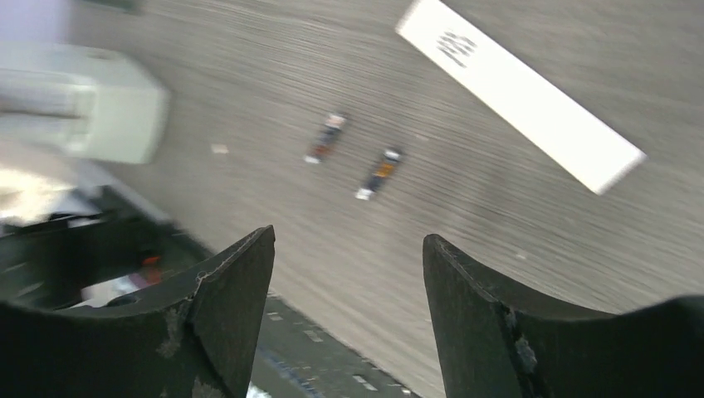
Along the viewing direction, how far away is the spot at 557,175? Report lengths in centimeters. ~19.9cm.
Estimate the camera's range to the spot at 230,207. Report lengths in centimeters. ~33.8cm.
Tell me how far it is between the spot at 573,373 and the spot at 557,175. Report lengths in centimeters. ~17.2cm.
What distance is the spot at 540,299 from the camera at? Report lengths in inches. ~3.1in.
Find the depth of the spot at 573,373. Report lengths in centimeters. ~5.3cm.
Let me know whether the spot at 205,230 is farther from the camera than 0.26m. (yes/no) Yes.
